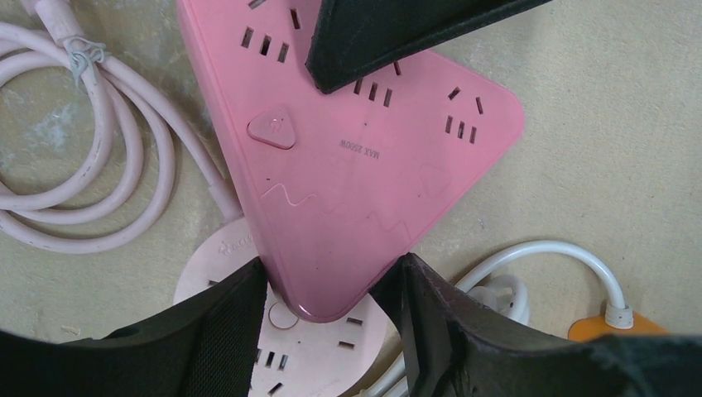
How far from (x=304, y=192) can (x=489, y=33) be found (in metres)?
0.135

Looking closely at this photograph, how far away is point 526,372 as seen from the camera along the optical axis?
0.050 m

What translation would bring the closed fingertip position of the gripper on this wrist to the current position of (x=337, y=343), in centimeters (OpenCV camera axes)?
(-0.1, 4.4, 2.2)

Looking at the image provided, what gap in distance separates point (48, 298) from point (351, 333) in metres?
0.158

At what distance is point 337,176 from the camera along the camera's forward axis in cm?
12.8

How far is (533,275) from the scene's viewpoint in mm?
210

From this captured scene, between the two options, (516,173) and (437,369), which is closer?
(437,369)

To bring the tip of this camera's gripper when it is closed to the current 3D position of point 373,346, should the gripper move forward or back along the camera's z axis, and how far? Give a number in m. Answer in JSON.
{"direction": "forward", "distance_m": 0.026}

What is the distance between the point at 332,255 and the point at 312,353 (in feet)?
0.231

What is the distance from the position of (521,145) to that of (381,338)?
12.8 cm

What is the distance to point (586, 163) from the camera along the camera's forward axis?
201 millimetres

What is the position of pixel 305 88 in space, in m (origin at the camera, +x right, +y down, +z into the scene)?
(-0.018, -0.040, 0.126)

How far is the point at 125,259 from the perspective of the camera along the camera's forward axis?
0.600 ft

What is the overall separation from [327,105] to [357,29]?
0.030 metres

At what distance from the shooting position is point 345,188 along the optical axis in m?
0.129

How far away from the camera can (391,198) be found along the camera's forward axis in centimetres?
13.5

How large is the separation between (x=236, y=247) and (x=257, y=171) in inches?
2.35

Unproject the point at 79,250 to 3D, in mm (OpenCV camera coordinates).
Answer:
(-139, 25, 177)

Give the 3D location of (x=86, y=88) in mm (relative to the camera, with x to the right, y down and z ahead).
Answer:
(-117, -49, 152)

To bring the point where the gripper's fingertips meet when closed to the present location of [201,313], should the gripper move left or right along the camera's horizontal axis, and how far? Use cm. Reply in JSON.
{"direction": "left", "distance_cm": 3.0}

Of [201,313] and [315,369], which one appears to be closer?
[201,313]

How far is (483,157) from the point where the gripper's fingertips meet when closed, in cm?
7.7

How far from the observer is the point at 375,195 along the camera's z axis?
132 millimetres

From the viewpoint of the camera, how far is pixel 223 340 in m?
0.095

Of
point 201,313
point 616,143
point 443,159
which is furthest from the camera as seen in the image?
point 616,143

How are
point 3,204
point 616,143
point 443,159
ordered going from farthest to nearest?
point 616,143 > point 3,204 > point 443,159

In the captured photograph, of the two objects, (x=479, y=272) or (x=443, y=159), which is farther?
(x=479, y=272)
